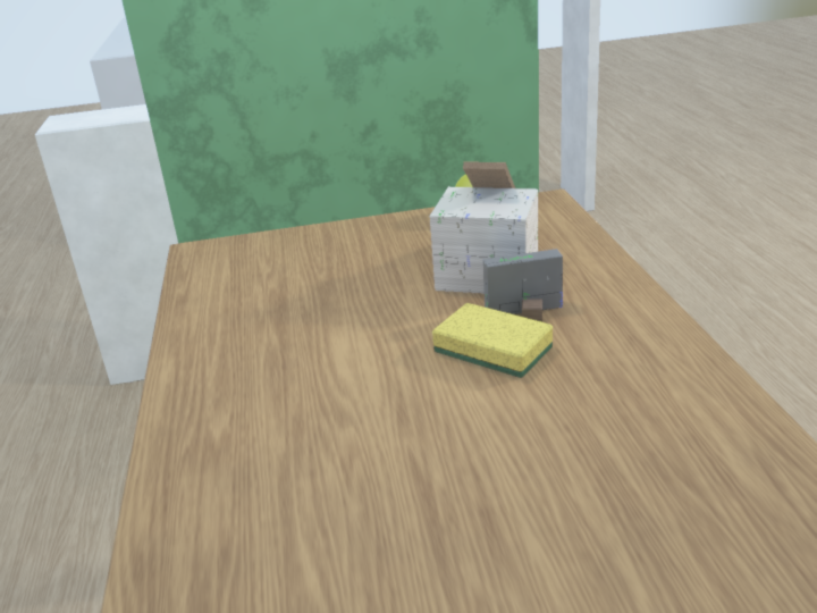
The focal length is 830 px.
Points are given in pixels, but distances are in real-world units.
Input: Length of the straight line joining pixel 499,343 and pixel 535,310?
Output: 7.9 cm
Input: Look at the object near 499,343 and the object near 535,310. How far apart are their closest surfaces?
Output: 2.0 cm
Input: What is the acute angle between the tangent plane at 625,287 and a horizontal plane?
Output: 0°
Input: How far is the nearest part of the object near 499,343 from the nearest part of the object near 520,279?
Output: 1.7 cm
